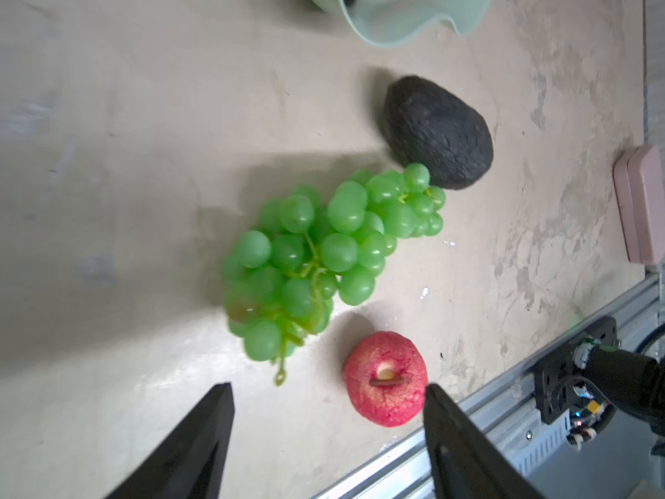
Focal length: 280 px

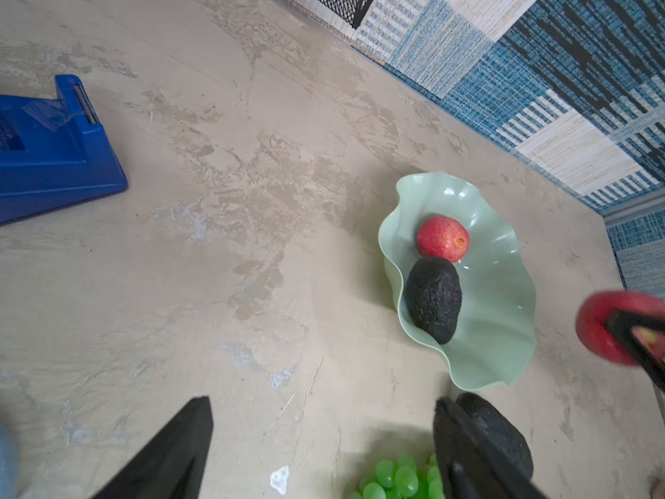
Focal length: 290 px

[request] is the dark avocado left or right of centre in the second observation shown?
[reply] right
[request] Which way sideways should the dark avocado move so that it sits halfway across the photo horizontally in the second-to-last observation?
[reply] left
